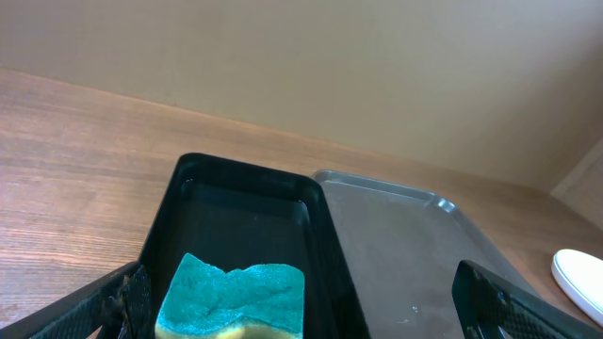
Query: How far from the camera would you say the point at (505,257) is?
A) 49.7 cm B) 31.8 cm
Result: A
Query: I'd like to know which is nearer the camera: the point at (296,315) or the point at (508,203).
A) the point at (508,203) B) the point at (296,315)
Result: B
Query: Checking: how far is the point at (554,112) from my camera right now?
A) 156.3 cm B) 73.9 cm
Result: B
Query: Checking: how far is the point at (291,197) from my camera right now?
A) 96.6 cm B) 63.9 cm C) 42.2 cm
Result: C
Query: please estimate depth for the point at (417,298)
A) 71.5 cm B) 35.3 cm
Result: B
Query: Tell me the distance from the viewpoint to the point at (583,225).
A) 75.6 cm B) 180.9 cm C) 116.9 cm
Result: A
